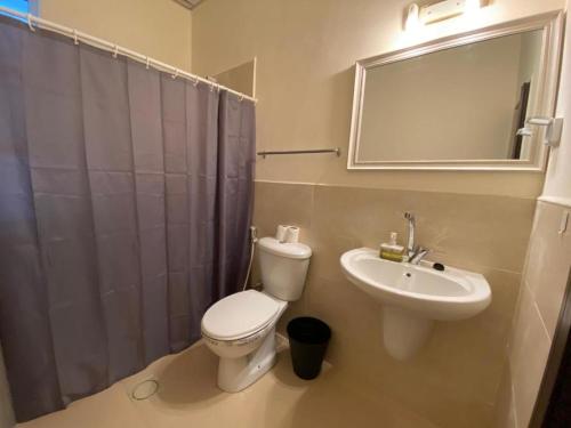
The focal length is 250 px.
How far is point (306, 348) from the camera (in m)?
1.441
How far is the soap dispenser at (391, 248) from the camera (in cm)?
113.9
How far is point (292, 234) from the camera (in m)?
1.562
